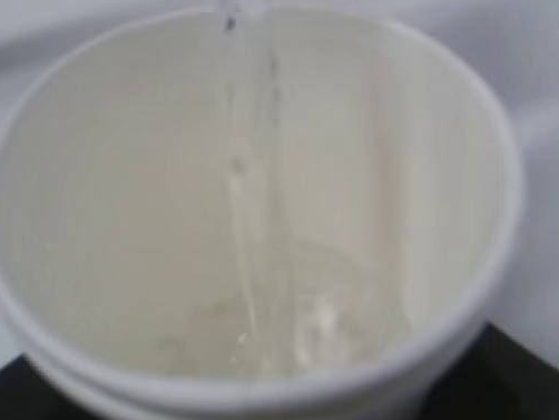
Between pixel column 501, row 104 and pixel column 471, row 6, how much farther out is the latter? A rough figure will do. Answer in a sentence.
=> It's 8 centimeters deeper.
Between pixel column 543, row 341 and pixel column 22, row 42, how much farther out is the latter? A rough figure will do. Answer in a sentence.
=> It's 21 centimeters deeper.
Between pixel column 526, row 149 and pixel column 398, row 16, how much farther out is the latter? A rough figure will do. Answer in a sentence.
=> It's 11 centimeters deeper.
